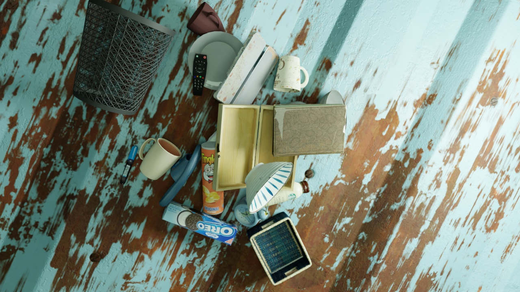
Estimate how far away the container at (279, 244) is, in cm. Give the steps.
Opposite edges: (265, 219), (293, 276)
Actual span ≈ 20.2 cm
Span in pixels = √((293 − 265)² + (276 − 219)²) = 64 px
Focal length ≈ 370 px
Distance from the camera = focal length × actual span ÷ span in pixels = 370 × 20.2 ÷ 64 = 116.8 cm
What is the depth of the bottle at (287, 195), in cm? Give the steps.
Opposite edges: (266, 204), (308, 184)
Actual span ≈ 14.7 cm
Span in pixels = √((308 − 266)² + (204 − 184)²) = 47 px
Distance from the camera = focal length × actual span ÷ span in pixels = 370 × 14.7 ÷ 47 = 115.7 cm
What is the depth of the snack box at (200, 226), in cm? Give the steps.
Opposite edges: (164, 209), (235, 236)
Actual span ≈ 23.1 cm
Span in pixels = √((235 − 164)² + (236 − 209)²) = 76 px
Distance from the camera = focal length × actual span ÷ span in pixels = 370 × 23.1 ÷ 76 = 112.5 cm
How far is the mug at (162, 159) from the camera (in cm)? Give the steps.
Opposite edges: (170, 141), (141, 172)
Actual span ≈ 12.3 cm
Span in pixels = √((170 − 141)² + (172 − 141)²) = 42 px
Distance from the camera = focal length × actual span ÷ span in pixels = 370 × 12.3 ÷ 42 = 108.4 cm
